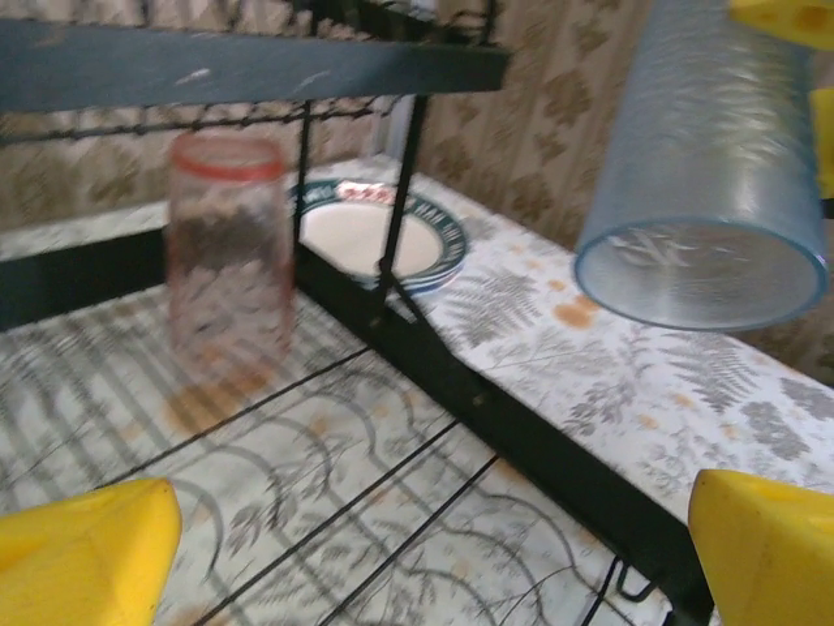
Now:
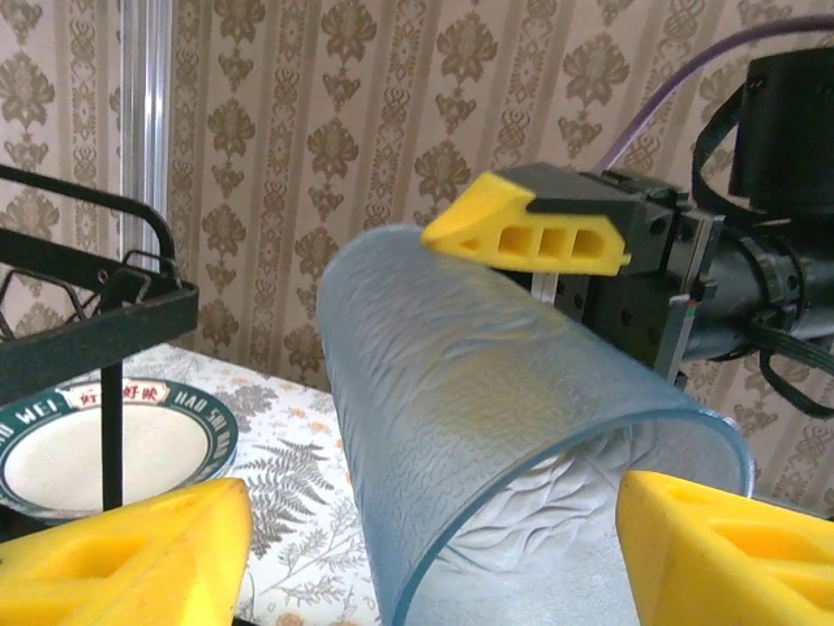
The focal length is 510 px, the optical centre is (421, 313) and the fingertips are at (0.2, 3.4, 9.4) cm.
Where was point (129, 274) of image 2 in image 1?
[456, 33]
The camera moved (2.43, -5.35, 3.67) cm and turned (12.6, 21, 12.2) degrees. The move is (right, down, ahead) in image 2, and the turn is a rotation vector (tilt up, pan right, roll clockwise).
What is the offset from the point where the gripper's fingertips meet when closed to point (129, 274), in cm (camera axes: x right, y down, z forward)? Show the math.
Match in image 1: (456, 33)
Lens distortion: small
Without the rotation = (456, 33) rotated by (-12.6, -21, -12.2) degrees = (222, 172)
Parallax in y = 172 - 274 = -102 px
Pixels from centre = 172 - 313 = -141 px
Depth = (focal length * move down - pixels from centre * move ahead) / parallax = (510 * (-5.35) - (-141) * 3.67) / (-102) = (-2728.5 - (-517.47)) / (-102) = -2211.03 / (-102) = 21.7 cm
Right of the camera: about -12.6 cm
Down from the camera: about -1.7 cm
From the fingertips = (right, down, depth) - fingertips = (-12.6, -1.7, 21.7) - (0.2, 3.4, 9.4) = (-12.8, -5.1, 12.3) cm
Between the fingers? no
